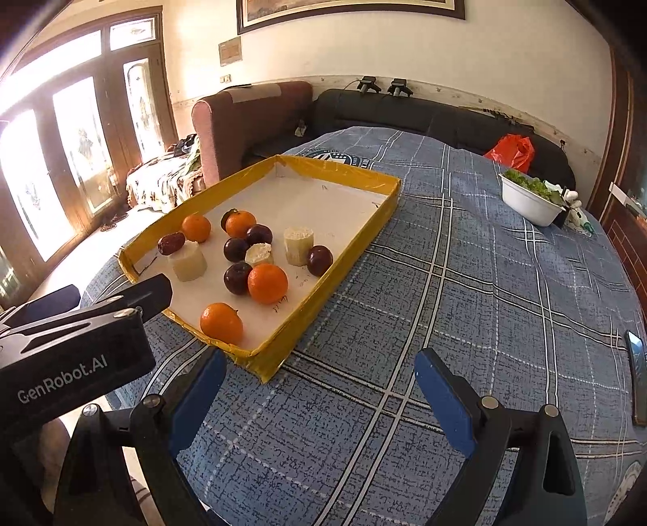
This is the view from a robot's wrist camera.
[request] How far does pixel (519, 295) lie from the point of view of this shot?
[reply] 8.6 inches
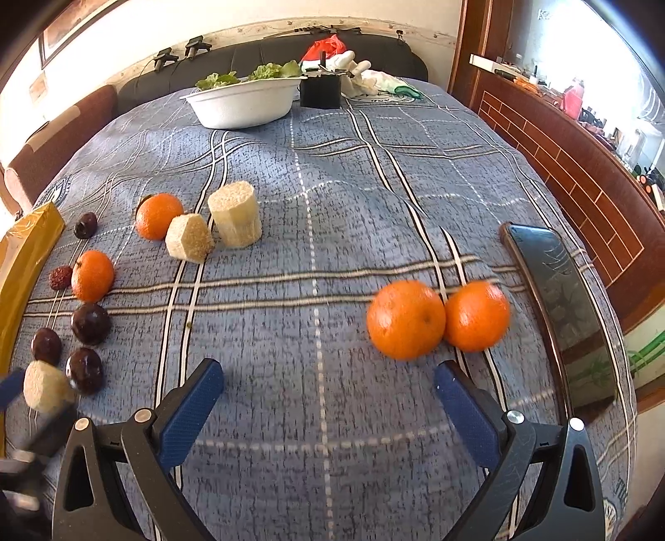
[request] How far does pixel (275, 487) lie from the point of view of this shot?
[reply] 3.2 inches
